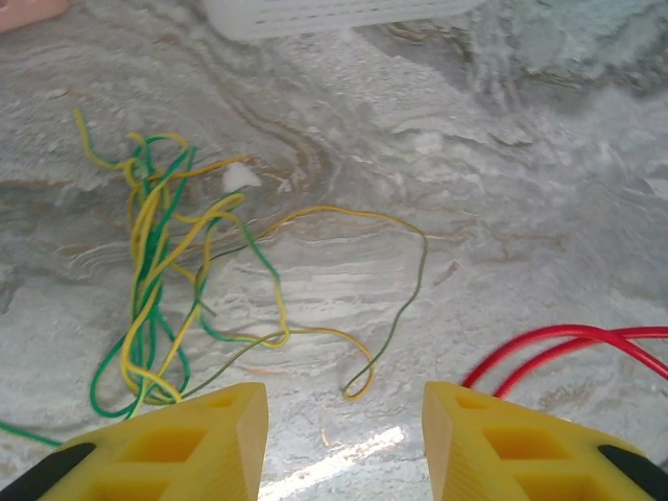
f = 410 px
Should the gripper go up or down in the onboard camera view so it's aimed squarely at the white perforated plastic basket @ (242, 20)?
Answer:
Up.
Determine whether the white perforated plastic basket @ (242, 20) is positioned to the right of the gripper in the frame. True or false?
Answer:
False.
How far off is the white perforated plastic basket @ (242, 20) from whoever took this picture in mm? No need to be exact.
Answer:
Around 249 mm.
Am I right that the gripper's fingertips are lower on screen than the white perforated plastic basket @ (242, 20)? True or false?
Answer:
True.
